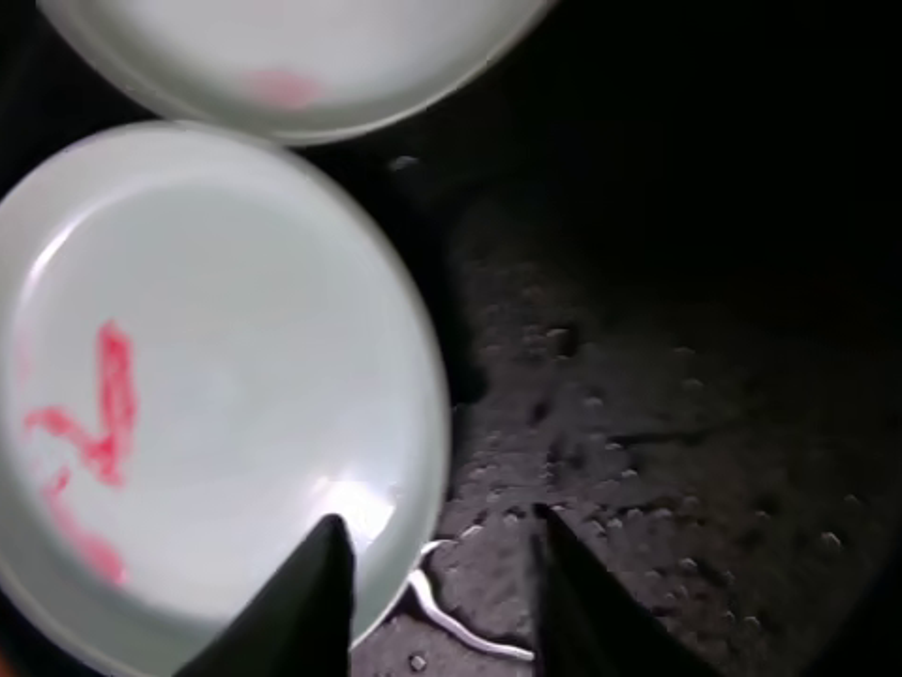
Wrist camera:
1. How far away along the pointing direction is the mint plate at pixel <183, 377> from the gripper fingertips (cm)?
11.3 cm ahead.
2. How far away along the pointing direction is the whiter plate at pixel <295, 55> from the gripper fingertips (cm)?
13.3 cm ahead.
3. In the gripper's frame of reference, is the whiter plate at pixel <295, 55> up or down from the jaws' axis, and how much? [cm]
Move 7.2 cm up.
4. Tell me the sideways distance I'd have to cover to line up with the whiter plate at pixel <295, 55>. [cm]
My estimate is 3.9 cm left.
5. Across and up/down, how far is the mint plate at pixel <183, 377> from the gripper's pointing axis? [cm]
It's 8.3 cm left and 2.9 cm down.
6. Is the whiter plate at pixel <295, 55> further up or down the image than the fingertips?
In the image, the whiter plate at pixel <295, 55> appears further up.
